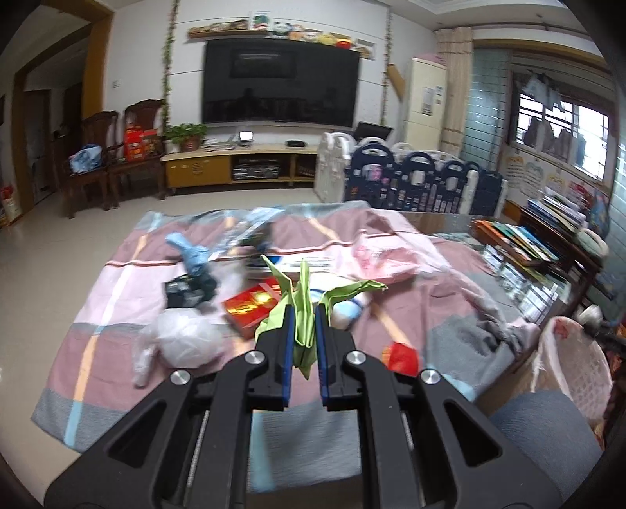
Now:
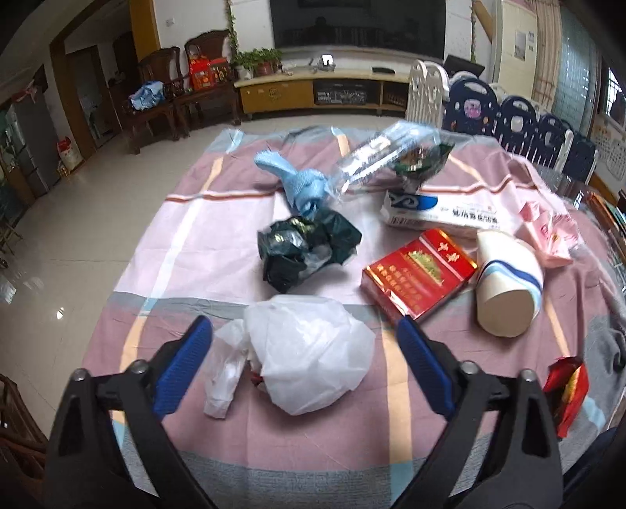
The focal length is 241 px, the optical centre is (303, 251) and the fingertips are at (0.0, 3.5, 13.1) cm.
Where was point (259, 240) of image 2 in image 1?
[163, 287]
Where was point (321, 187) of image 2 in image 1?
[205, 257]
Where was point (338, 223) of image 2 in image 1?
[204, 276]
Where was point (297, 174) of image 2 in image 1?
[191, 248]
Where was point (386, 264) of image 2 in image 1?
[235, 299]
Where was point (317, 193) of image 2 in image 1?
[201, 261]
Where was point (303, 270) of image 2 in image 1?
[185, 302]
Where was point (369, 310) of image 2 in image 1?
[228, 326]
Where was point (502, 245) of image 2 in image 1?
[319, 279]
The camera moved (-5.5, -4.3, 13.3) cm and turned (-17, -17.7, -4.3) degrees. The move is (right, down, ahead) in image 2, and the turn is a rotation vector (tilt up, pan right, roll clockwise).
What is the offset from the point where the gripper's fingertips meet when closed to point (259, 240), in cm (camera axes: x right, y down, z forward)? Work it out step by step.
Same point in image 1: (163, 287)
Lens distortion: too large to triangulate
Depth ≈ 16.6 cm
Right of the camera = (x - centre x) * depth / focal length = (259 - 303) * 16.6 / 241 = -3.0 cm
Down from the camera = (y - centre y) * depth / focal length = (240 - 251) * 16.6 / 241 = -0.8 cm
Offset = (right, down, depth) - fingertips = (-3.0, -0.8, 16.6) - (0.0, 3.5, 13.1) = (-3.0, -4.3, 3.5) cm
Between the fingers? no
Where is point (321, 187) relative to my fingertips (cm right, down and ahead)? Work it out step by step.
Same point in image 1: (205, 257)
Lens distortion: too large to triangulate
Depth ≈ 23.1 cm
Right of the camera ≈ 1.8 cm
Down from the camera ≈ -6.3 cm
Offset = (right, down, depth) - fingertips = (1.8, -6.3, 23.1) - (0.0, 3.5, 13.1) = (1.8, -9.8, 10.0) cm
Between the fingers? no
